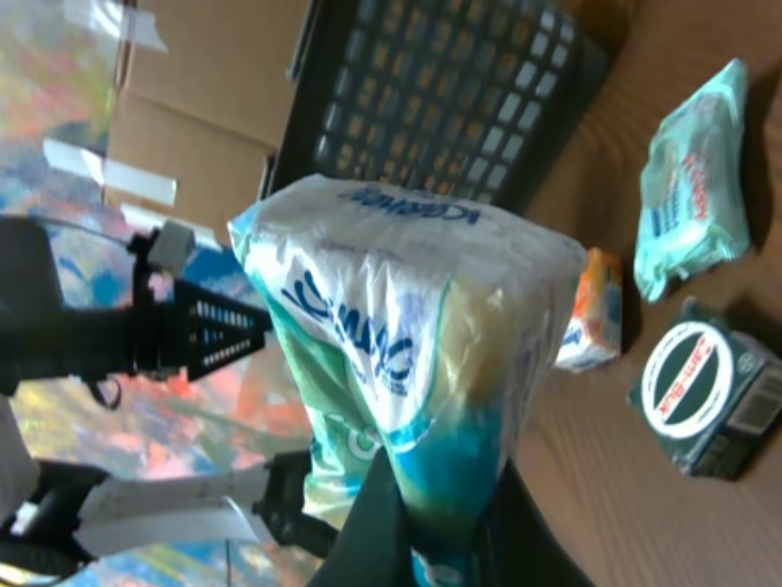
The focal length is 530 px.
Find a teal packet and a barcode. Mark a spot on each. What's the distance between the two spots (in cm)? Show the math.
Teal packet: at (694, 235), depth ≈ 27.4 cm
Barcode: at (769, 392), depth ≈ 21.6 cm
Difference across the image ≈ 7.1 cm
Depth difference = 27.4 − 21.6 = 5.8 cm
Straight-line distance = √(difference across the image² + depth difference²) = √(7.1² + 5.8²) = 9.2 cm
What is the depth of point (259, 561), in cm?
148.2
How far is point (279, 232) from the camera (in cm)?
8.9
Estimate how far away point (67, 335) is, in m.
0.399
